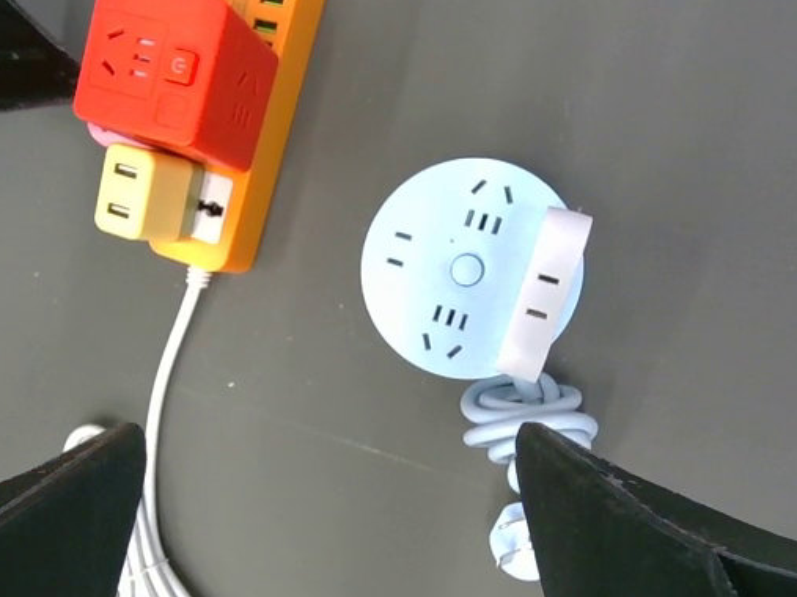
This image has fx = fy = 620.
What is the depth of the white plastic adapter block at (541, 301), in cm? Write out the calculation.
True size ≈ 6.2 cm
Opposite edges: (516, 378), (572, 213)
Size in pixels = √((572 - 516)² + (378 - 213)²) = 174 px
Distance from the camera = focal length · true size / size in pixels = 620 · 6.2 / 174 = 22.1 cm
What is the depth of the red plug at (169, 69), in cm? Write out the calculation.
True size ≈ 8.0 cm
Opposite edges: (85, 48), (269, 94)
Size in pixels = √((269 - 85)² + (94 - 48)²) = 190 px
Distance from the camera = focal length · true size / size in pixels = 620 · 8.0 / 190 = 26.1 cm
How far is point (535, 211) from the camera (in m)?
0.27
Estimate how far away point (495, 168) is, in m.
0.27
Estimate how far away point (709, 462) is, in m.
0.29
